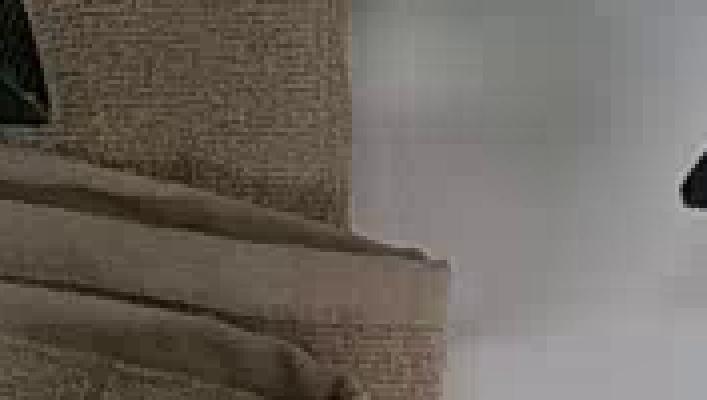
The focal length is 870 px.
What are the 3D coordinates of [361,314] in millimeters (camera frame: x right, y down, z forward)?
(2, 31, 236)

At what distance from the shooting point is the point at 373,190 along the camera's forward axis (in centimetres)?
24.0

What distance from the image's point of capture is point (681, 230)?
268 mm

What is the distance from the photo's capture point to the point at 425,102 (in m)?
0.244

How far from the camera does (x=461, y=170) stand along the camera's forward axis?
0.246 metres

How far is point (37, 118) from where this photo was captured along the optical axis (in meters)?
0.196

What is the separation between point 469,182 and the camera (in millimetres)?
247

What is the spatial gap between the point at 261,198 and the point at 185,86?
0.118 ft

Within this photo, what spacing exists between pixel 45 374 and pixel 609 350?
16.2cm

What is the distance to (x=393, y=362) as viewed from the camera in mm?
237

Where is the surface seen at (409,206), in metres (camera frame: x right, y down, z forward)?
(0.016, 0.002, 0.242)

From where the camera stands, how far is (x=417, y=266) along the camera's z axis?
24.0 centimetres

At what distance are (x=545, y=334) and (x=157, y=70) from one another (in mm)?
133

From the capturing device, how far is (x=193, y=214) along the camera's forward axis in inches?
9.11

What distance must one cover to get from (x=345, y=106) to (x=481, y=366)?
8.4cm

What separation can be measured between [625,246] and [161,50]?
146 millimetres

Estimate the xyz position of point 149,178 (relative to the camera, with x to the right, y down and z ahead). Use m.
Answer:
(-0.053, -0.005, 0.230)

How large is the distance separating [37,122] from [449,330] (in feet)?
0.399

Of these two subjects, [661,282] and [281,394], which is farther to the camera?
[661,282]
